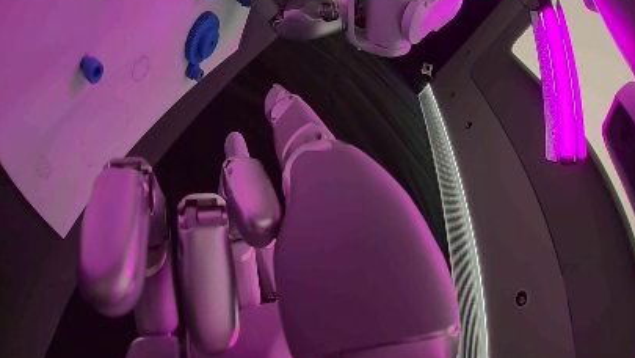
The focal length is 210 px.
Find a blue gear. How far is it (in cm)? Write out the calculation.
Pixel: (201, 43)
Edge pixels: (186, 73), (214, 15)
Size in the image = sqrt((214 - 186)**2 + (73 - 15)**2) = 64 px
Physical size ~ 7.4 cm
Distance from the camera = focal length * physical size / size in the image = 210 * 7.4 / 64 = 24.3 cm
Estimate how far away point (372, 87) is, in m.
1.689
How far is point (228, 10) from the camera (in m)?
0.273
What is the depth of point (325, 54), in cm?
146.3
